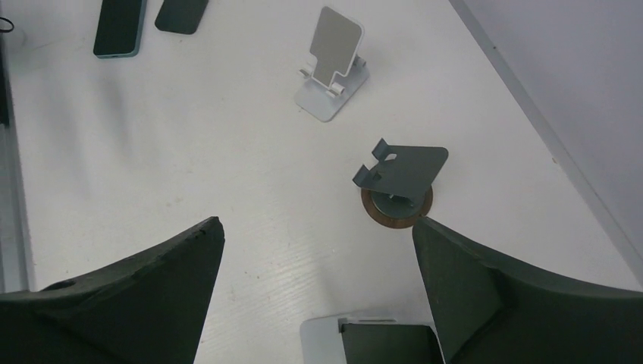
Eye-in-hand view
I'm wondering how far the white stand near (322, 334) is from the surface at (418, 26). Report lengths in centimeters. Roughly is fine. Say it as you would aloud.
Forty-seven centimetres.
Estimate depth: the white stand near (322, 334). Report lengths in centimeters. Roughly is fine. Say it as you would aloud.
Thirty-nine centimetres.
Given 100 centimetres, is the surface at (229, 131) nearer the camera than that? Write 1 for yes and 0 for no.
1
distance from the surface at (374, 195) to the surface at (100, 139) in centimeters? Roughly is fine. Say it as you would aloud.
Forty-one centimetres.
Give me the range from the camera to the surface at (100, 139). Report lengths in centimeters. Roughly is fine. Say it as you would aloud.
Forty-eight centimetres.
So how far away from us is the surface at (374, 195) in this picture in centimeters? Roughly is fine. Say it as you would aloud.
Forty-three centimetres.
How much depth separates the surface at (292, 222) from the surface at (418, 26) in centimeters? Roughly is fine. Say it as you would aloud.
Nine centimetres.
